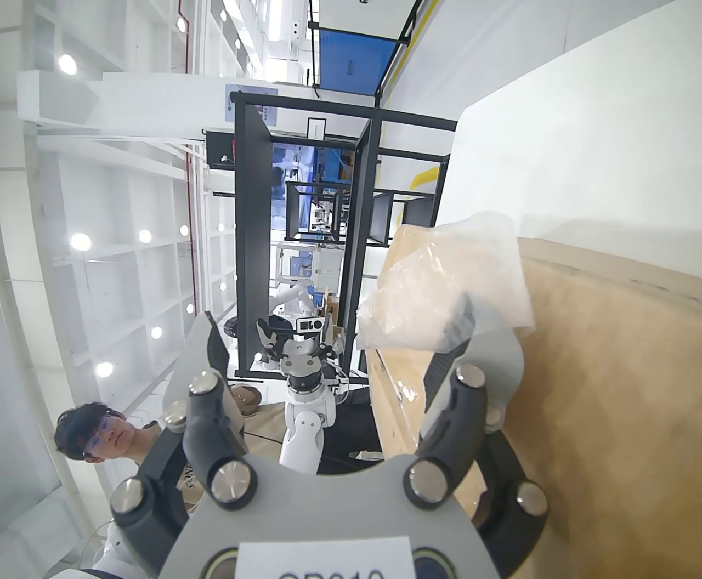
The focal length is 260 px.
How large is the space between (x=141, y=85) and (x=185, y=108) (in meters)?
0.550

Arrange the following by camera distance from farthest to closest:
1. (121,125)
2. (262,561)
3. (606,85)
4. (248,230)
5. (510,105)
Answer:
(121,125) → (248,230) → (510,105) → (606,85) → (262,561)

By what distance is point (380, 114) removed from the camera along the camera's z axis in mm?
599

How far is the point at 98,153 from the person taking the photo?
136.85 inches

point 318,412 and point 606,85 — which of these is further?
point 318,412

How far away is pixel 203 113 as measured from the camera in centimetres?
293.9

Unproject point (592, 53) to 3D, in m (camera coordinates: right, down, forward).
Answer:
(0.243, -0.232, 0.225)

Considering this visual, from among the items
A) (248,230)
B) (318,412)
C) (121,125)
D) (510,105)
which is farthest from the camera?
(121,125)

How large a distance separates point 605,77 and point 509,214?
0.540 feet

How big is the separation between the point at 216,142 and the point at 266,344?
3620 mm

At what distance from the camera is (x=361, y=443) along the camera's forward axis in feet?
3.007

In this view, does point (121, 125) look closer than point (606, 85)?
No

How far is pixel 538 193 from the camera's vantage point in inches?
11.70

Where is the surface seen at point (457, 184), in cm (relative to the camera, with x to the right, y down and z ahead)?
(21.2, -19.7, 49.4)

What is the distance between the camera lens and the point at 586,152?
23.8cm

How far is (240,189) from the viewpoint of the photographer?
0.681 meters

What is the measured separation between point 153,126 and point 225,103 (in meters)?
0.905

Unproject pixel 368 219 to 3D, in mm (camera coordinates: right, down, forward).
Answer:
(63, -184, 711)

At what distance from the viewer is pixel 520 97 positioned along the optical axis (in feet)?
1.090

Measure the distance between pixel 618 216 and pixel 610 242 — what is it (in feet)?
0.072

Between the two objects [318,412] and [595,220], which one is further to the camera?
[318,412]

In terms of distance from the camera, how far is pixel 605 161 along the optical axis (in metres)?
0.218

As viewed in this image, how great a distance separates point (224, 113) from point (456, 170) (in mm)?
3426
